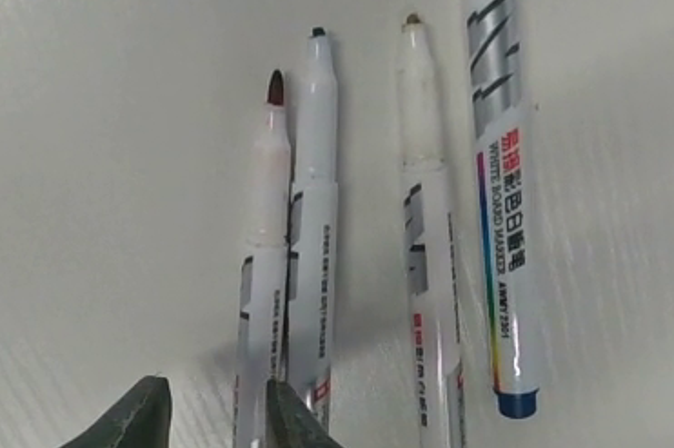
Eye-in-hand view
If you cut the photo vertically between the yellowish-tipped pen near (426, 249) and the red-ended pen near (255, 340), would the red-ended pen near (255, 340) be on the left-hand piece?

Yes.

Which direction, left or right, should a viewer glance to move from the blue-ended pen near (496, 140) over to the red-ended pen near (255, 340) in this picture?

Left.

Suppose the robot wants the blue-ended pen near (496, 140) dead centre in its view. Should it rotate the camera right or left?

Right.

If this photo were flipped upside down, would the red-ended pen near (255, 340) appear below the dark-tipped pen near (311, 233)?

No.

